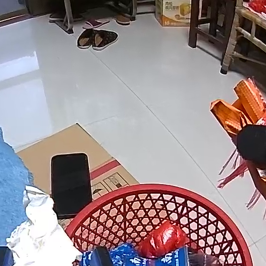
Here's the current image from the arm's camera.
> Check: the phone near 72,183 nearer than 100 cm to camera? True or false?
true
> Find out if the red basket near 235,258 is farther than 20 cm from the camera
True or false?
true
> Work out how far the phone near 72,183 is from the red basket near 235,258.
It's about 33 cm.
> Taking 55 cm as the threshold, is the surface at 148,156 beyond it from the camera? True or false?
true
